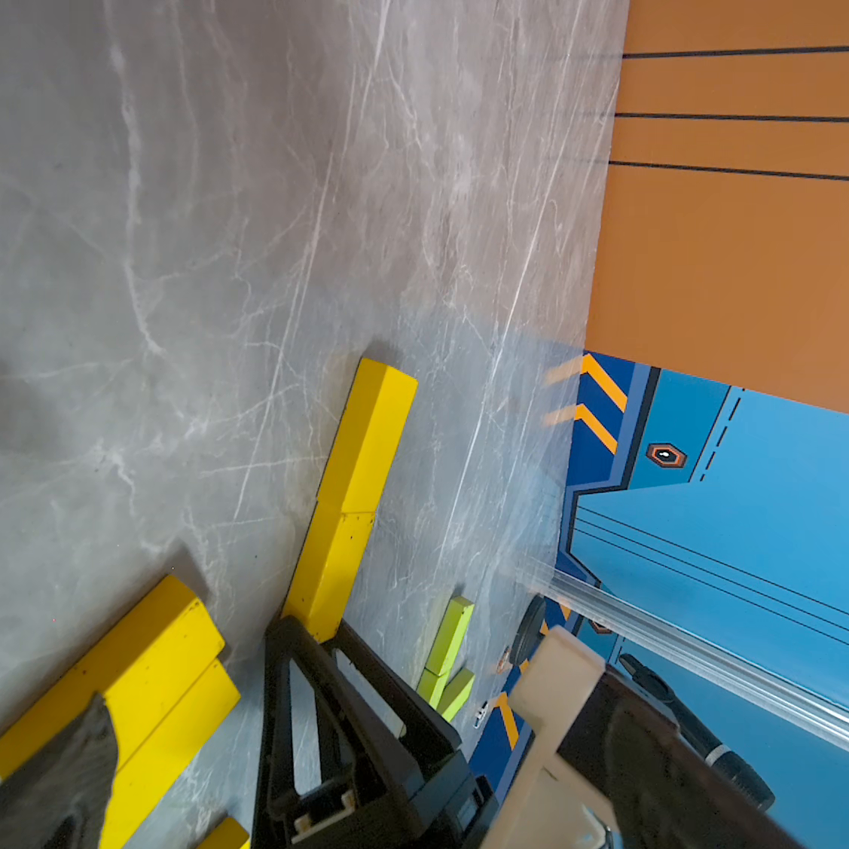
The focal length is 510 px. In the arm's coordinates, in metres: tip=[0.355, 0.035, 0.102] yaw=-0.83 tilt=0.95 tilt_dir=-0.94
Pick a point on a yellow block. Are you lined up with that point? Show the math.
Yellow block: pixel (144, 664)
Where the gripper would land, going straight down: (109, 537)
Gap right in the image ≈ -0.006 m (measured in the arm's xy plane; from this camera angle, the point appears right of the landing spot)
Gap up in the image ≈ -0.032 m
Image right, in the arm's axes = (cos(yaw), sin(yaw)) = (cos(-0.83), sin(-0.83)) = (0.675, -0.738)
Image up, in the arm's axes = (-sin(yaw), cos(yaw)) = (0.738, 0.675)
Move = gap right · image right + gap up · image up = -0.006 · (0.675, -0.738) + (-0.032) · (0.738, 0.675) = (-0.028, -0.017) m
Target = tip + move = (0.355, 0.035) + (-0.028, -0.017) = (0.327, 0.018) m
Distance to move = √((-0.028)² + (-0.017)²) = 0.033 m
Lined up (within 0.02 m)? 0.033 ≥ 0.02, so no
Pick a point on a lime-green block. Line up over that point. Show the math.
Lime-green block: pixel (460, 610)
Where the gripper would land, going straight down: (109, 537)
Gap right in the image ≈ 0.243 m
Gap up in the image ≈ -0.248 m
Image right, in the arm's axes = (cos(yaw), sin(yaw)) = (cos(-0.83), sin(-0.83)) = (0.675, -0.738)
Image up, in the arm's axes = (-sin(yaw), cos(yaw)) = (0.738, 0.675)
Move = gap right · image right + gap up · image up = 0.243 · (0.675, -0.738) + (-0.248) · (0.738, 0.675) = (-0.019, -0.347) m
Target = tip + move = (0.355, 0.035) + (-0.019, -0.347) = (0.336, -0.312) m
Distance to move = √((-0.019)² + (-0.347)²) = 0.348 m
Lined up before the move (within 0.02 m)? 0.348 ≥ 0.02, so no
